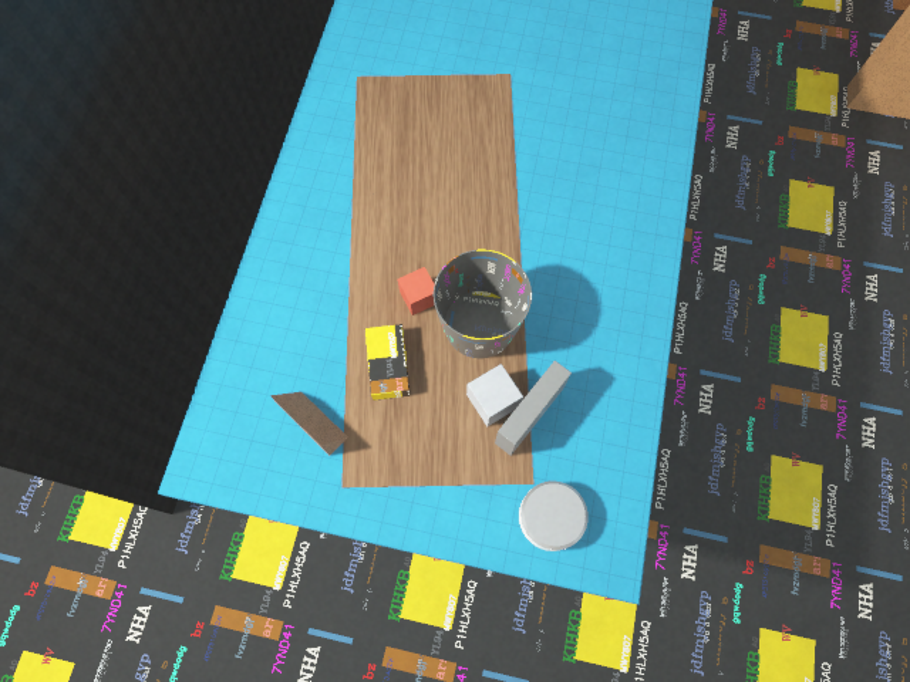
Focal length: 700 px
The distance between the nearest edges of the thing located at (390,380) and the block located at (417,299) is 2.7 cm.
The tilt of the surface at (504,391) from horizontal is 0 deg.
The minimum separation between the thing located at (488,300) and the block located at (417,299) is 1.2 cm.
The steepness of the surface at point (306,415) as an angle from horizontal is 64 deg.
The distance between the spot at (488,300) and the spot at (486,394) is 15.9 cm.
